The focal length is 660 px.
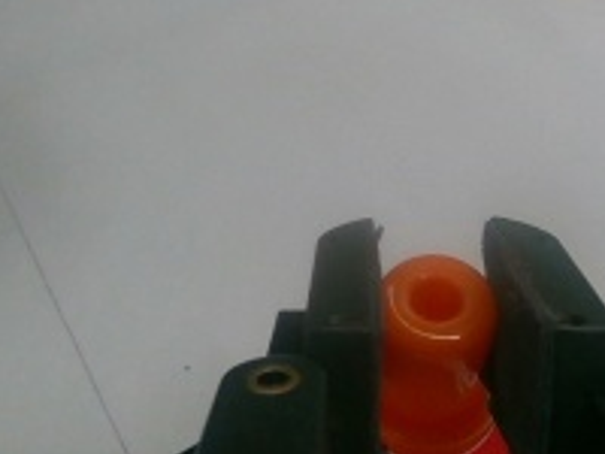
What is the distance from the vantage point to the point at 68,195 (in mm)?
229

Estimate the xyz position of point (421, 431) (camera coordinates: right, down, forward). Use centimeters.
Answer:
(1.7, 2.9, 9.3)

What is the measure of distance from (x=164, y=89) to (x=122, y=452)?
0.154m

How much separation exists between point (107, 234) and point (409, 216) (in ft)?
0.311

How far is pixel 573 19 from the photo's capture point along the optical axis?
0.279m

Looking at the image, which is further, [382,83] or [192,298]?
[382,83]

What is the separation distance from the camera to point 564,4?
28.8 centimetres

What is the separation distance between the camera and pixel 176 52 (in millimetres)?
288

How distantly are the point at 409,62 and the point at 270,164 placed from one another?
81 mm

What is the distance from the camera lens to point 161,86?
0.891 ft

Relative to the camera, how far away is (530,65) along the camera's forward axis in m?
0.257

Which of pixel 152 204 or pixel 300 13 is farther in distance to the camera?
pixel 300 13

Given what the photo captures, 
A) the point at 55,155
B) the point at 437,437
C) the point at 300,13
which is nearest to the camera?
the point at 437,437

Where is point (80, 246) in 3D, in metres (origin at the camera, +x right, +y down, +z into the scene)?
(-0.068, 0.006, 0.211)

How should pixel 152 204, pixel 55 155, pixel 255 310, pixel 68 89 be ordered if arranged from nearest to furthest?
pixel 255 310 < pixel 152 204 < pixel 55 155 < pixel 68 89

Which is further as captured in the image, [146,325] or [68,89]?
[68,89]

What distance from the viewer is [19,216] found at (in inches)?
8.81

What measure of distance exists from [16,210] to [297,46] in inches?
5.09

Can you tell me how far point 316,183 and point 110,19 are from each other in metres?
0.155

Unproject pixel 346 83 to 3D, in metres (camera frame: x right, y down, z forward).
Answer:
(0.018, -0.057, 0.260)

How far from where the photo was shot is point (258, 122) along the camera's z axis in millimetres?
247

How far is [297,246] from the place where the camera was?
0.656 ft

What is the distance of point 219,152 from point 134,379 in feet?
0.301
